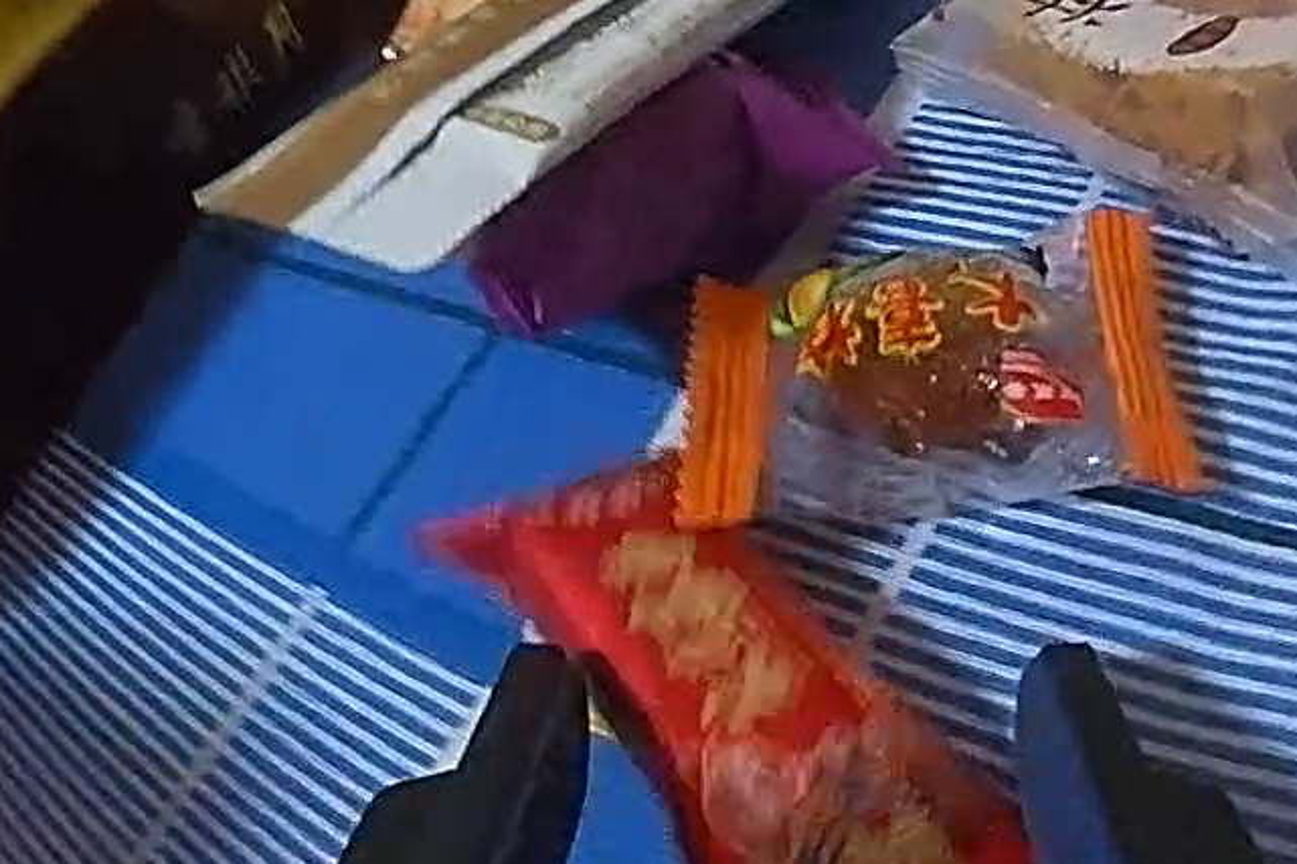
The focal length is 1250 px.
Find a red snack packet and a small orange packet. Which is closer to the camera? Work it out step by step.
Red snack packet: at (852, 862), depth: about 10.9 cm
Small orange packet: at (899, 387), depth: about 14.2 cm
Compare the depths: 10.9 < 14.2
Closer: red snack packet
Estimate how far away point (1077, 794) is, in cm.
9.7
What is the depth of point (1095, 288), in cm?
15.2
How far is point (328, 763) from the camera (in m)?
0.149
